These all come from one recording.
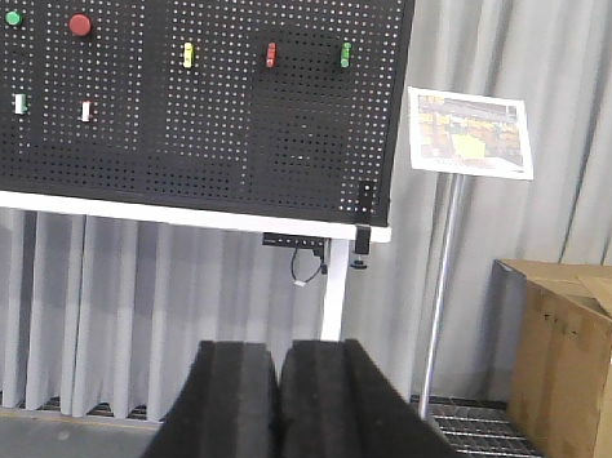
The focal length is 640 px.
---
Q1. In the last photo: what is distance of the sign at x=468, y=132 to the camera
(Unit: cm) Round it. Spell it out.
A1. one hundred forty-six centimetres

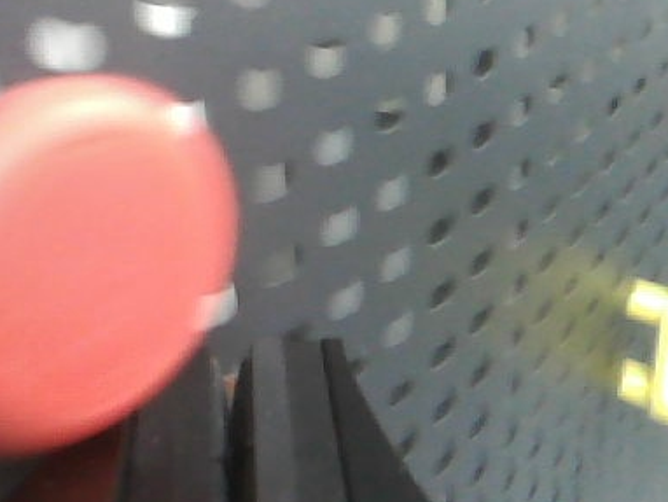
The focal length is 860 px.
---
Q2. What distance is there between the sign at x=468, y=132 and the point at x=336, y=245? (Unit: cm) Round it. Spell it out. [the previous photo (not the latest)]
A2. thirty-nine centimetres

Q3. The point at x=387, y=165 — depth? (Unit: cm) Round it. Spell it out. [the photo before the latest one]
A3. one hundred twenty-five centimetres

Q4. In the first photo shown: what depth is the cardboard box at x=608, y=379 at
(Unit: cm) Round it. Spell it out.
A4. one hundred forty-eight centimetres

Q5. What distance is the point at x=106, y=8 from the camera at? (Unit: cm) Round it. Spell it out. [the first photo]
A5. one hundred fifteen centimetres

